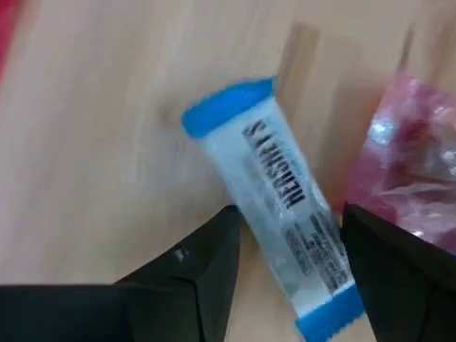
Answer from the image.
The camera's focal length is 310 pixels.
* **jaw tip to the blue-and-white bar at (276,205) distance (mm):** 14
